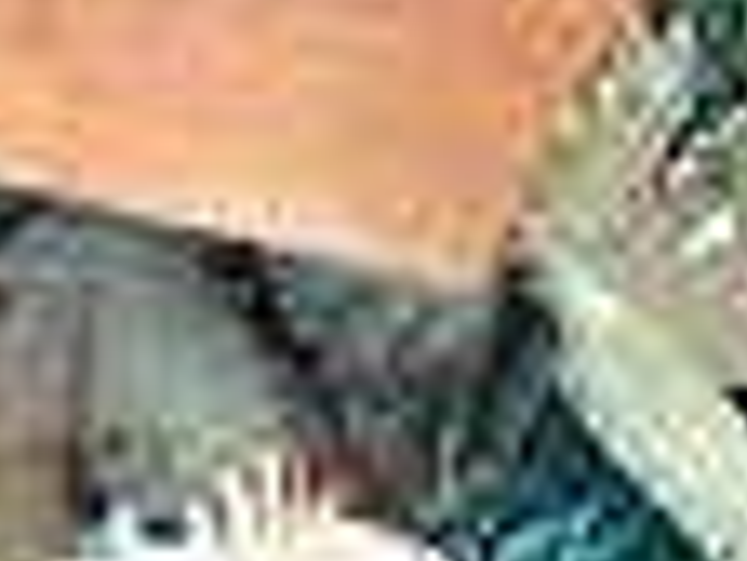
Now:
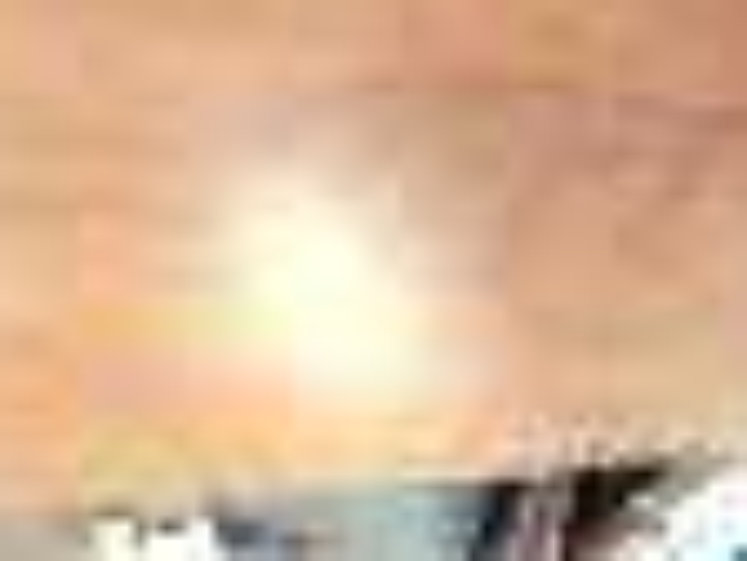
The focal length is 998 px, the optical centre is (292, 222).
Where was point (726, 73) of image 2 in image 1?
out of view
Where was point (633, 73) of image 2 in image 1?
out of view
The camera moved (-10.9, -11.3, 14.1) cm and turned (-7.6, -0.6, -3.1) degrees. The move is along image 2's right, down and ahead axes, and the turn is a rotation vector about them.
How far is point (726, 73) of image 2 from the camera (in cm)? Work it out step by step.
Same point in image 1: out of view, so can't triangulate
Estimated depth ≈ 17.6 cm
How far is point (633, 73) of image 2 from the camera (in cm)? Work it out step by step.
Same point in image 1: out of view, so can't triangulate
Estimated depth ≈ 15.9 cm
